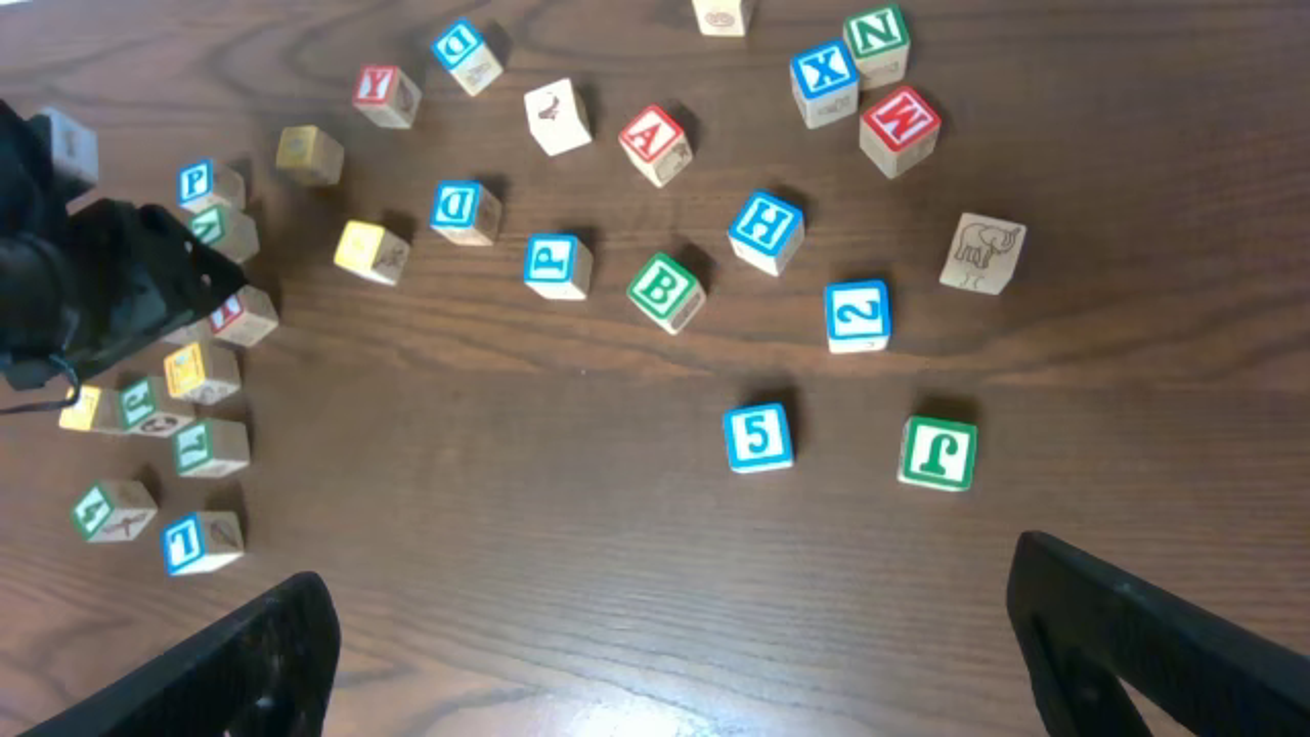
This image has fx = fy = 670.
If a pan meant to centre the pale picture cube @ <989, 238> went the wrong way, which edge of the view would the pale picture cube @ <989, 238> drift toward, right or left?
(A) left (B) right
B
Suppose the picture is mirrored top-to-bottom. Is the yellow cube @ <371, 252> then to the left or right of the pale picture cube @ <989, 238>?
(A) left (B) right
A
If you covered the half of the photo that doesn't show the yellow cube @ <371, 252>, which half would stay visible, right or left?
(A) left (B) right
A
